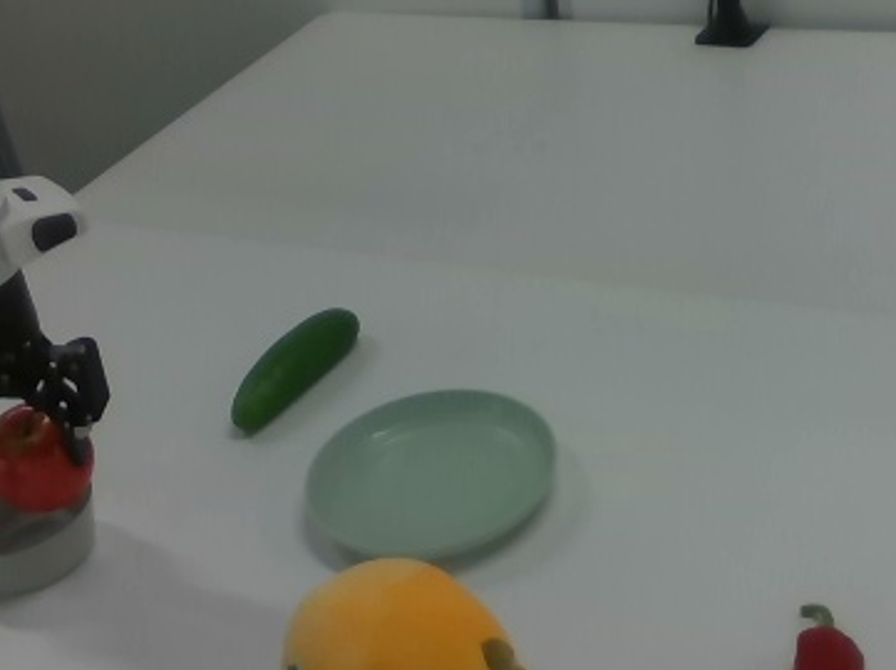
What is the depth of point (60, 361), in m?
1.06
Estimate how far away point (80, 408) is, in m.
1.08
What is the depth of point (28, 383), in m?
1.07
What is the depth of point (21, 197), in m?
1.02
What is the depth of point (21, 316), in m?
1.03
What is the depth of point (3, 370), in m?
1.05
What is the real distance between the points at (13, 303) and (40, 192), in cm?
7.9
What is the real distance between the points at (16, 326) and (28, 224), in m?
0.07
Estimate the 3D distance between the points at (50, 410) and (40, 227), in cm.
14.6
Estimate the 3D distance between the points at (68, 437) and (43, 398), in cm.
4.2
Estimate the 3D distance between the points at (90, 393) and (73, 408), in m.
0.03
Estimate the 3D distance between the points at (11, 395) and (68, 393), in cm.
4.0
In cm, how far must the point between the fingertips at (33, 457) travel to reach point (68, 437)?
4.9
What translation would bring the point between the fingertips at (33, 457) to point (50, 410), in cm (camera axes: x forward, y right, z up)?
-4.7, 2.8, 3.7
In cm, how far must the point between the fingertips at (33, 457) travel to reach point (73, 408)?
6.9
